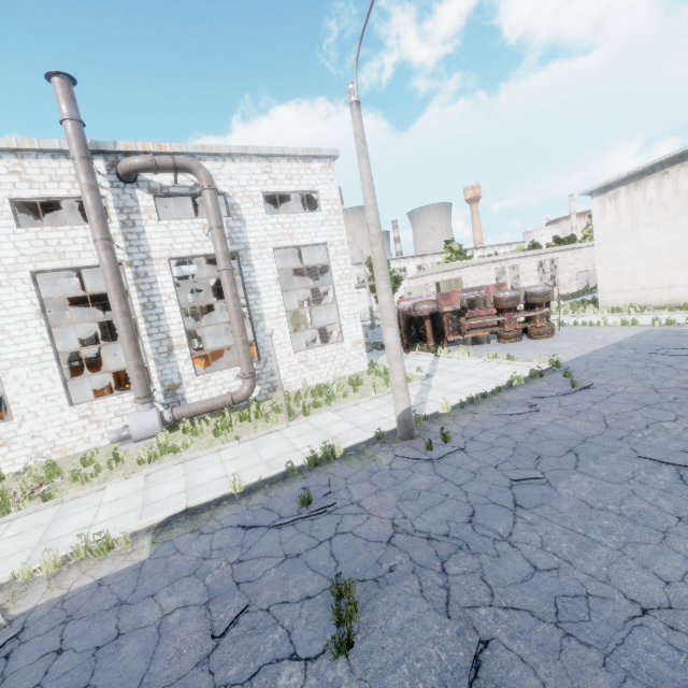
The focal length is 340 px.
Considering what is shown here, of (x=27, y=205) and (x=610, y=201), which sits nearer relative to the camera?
(x=27, y=205)

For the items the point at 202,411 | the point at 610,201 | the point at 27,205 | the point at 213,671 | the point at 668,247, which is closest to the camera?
the point at 213,671

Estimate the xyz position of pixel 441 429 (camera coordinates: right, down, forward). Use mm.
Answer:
(2472, 2172, 8742)

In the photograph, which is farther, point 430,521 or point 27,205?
point 27,205

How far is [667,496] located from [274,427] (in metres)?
9.78

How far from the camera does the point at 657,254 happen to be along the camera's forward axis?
2045cm

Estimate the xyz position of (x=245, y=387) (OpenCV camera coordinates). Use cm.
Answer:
(-420, 186, 1470)

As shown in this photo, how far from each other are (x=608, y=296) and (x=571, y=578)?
24.7 meters

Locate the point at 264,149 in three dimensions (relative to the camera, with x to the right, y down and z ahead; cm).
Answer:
(-358, -879, 1559)

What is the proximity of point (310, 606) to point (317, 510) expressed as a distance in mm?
2136

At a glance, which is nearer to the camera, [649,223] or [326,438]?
[326,438]

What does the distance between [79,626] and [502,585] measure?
240 inches

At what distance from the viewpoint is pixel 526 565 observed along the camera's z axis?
475 cm

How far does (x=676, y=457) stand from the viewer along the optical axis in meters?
6.46

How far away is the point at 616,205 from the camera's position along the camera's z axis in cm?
2172

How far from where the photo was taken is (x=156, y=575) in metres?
5.83

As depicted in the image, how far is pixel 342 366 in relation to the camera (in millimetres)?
18062

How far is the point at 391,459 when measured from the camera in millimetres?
8367

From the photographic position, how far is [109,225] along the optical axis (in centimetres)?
1332

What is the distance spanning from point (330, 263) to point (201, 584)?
14.6 m

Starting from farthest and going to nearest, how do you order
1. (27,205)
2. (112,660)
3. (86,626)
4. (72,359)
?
(72,359)
(27,205)
(86,626)
(112,660)

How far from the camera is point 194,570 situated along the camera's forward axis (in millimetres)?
5801

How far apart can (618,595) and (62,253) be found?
1738 cm
